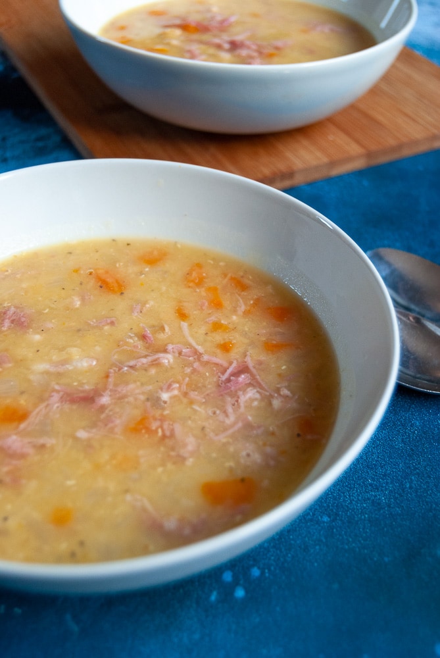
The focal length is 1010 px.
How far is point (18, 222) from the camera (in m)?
0.546
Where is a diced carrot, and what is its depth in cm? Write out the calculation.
Position in the image: (229, 491)
Edge pixels: (202, 493), (256, 490)
Span in pixels = sqrt((256 - 202)**2 + (493 - 490)**2) = 54 px
Real span ~ 2.3 cm
Distance from the camera = focal length * real span / span in pixels = 1010 * 2.3 / 54 = 43.0 cm
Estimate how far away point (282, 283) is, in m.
0.536
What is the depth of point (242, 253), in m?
0.552
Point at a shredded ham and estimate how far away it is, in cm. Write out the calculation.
Position in the image: (166, 521)
Edge pixels: (125, 499), (199, 533)
Span in pixels = sqrt((199 - 125)**2 + (533 - 499)**2) = 81 px
Real span ~ 3.3 cm
Distance from the camera = focal length * real span / span in pixels = 1010 * 3.3 / 81 = 41.1 cm
